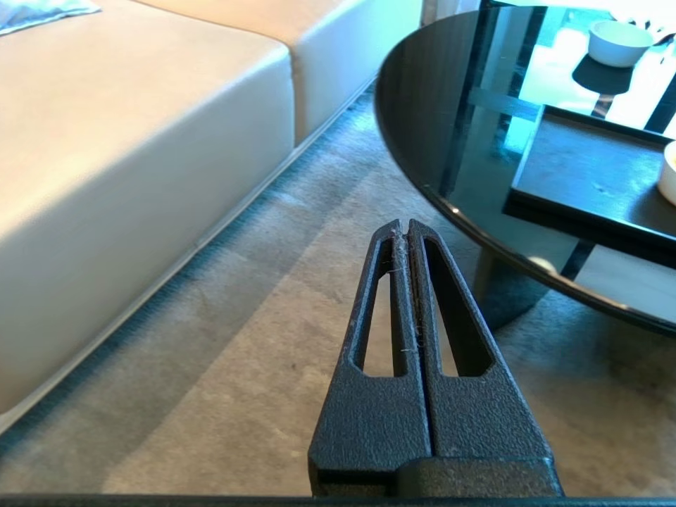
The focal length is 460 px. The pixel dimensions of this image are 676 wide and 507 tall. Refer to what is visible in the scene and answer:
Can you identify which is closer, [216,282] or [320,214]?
[216,282]

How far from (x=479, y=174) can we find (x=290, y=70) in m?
0.55

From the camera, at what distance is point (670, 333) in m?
0.44

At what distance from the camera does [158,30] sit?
931 mm

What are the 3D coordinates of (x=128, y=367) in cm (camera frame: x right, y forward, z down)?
(-39.0, 87.3, 21.3)

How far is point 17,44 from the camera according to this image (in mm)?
829

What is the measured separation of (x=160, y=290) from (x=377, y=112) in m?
0.60

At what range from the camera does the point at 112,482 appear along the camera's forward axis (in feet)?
2.43

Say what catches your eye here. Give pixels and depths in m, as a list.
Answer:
- tray (591, 170): 0.595 m

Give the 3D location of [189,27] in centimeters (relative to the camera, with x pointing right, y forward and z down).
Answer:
(-30.2, 95.2, -46.1)

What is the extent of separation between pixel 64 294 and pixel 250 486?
0.40 m

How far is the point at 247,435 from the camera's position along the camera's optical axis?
0.79 m

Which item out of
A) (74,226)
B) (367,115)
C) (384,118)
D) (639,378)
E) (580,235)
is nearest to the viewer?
(580,235)

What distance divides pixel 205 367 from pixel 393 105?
0.58 meters

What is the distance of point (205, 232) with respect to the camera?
0.92 metres

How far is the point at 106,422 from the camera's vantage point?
0.80m

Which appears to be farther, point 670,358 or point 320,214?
point 320,214

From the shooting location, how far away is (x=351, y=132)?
141.9 centimetres
